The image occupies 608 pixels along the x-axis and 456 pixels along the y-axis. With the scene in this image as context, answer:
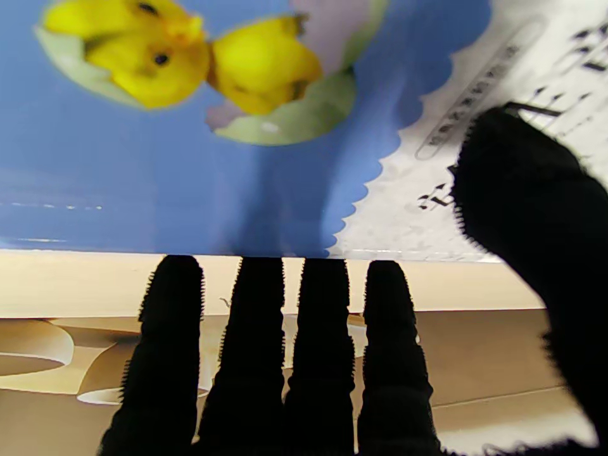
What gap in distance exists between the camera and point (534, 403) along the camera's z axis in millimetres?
352

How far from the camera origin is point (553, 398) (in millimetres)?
353

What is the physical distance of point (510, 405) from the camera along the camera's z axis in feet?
1.16

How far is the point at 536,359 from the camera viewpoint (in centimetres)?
37.3

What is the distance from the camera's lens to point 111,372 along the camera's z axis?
0.34m

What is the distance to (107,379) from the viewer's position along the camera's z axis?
335 mm
